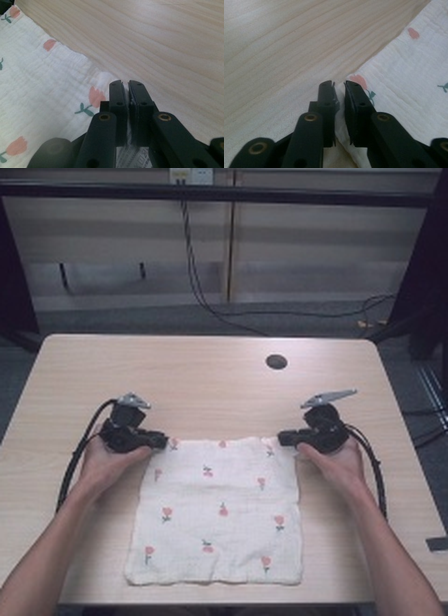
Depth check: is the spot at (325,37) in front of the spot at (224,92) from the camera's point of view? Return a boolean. False
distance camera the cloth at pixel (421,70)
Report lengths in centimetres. Roughly 14.4 centimeters.
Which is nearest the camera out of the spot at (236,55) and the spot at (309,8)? The spot at (236,55).
